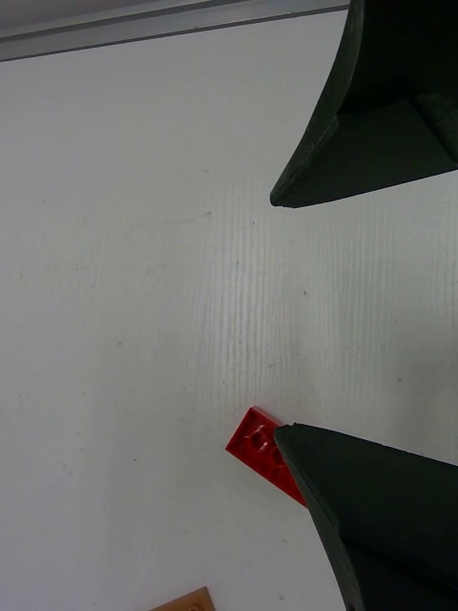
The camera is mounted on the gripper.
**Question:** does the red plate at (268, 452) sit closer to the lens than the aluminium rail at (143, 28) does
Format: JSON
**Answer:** {"answer": true}

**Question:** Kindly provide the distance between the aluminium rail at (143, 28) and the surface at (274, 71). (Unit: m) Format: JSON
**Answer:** {"answer_m": 0.147}

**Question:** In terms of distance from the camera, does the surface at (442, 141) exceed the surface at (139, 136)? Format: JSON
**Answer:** {"answer": false}

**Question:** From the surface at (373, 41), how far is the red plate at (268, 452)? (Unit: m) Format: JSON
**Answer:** {"answer_m": 0.223}

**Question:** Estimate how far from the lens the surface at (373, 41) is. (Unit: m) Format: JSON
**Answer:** {"answer_m": 0.054}

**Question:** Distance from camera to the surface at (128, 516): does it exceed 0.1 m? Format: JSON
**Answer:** {"answer": true}

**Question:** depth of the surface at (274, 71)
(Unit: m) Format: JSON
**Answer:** {"answer_m": 0.310}

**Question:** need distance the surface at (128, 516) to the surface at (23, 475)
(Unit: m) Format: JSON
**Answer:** {"answer_m": 0.094}

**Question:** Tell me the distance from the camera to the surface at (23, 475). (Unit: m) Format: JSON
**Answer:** {"answer_m": 0.291}

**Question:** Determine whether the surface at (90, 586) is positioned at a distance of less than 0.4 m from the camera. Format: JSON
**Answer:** {"answer": true}

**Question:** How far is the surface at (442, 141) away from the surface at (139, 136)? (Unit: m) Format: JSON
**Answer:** {"answer_m": 0.293}

